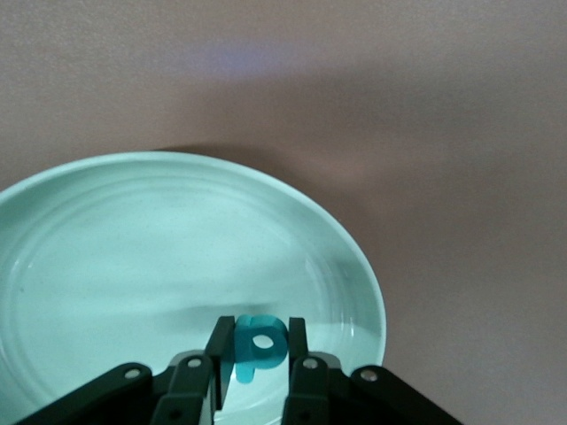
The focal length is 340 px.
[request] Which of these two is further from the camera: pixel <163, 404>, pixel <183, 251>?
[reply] pixel <183, 251>
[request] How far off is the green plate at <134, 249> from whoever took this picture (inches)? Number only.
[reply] 6.1
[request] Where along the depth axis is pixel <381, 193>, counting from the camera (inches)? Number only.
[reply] 6.4
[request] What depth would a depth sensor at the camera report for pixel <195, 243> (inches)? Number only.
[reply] 6.2
